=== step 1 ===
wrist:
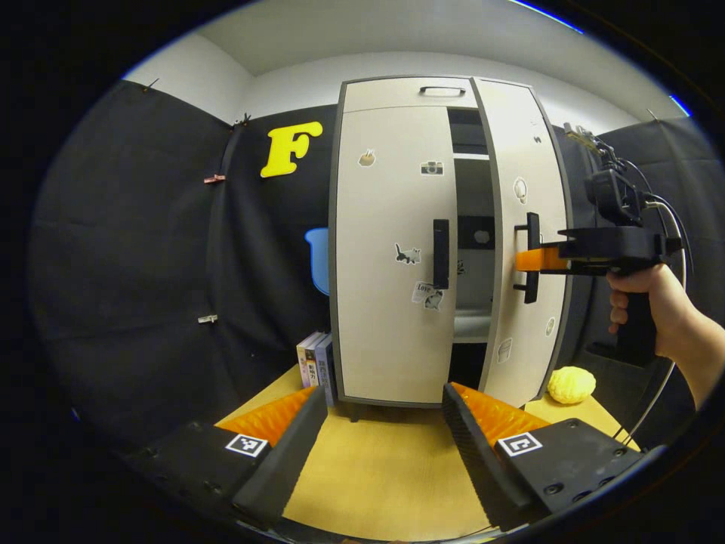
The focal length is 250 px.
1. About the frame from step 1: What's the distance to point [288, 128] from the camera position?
92.5 cm.
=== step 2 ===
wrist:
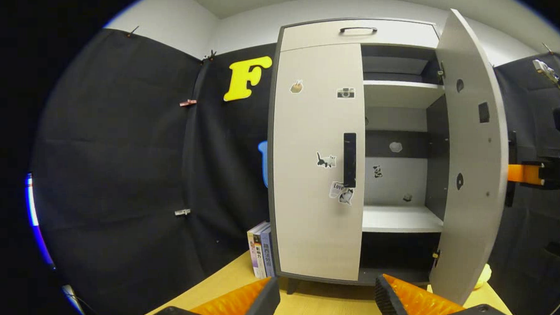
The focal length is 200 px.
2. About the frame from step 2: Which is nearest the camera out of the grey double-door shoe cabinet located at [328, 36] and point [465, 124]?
Point [465, 124].
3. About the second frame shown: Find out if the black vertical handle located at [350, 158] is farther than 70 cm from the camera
No.
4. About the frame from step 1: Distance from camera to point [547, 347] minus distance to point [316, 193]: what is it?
-54.5 cm.
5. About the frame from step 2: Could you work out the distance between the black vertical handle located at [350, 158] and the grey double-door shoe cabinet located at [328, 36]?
45.7 cm.
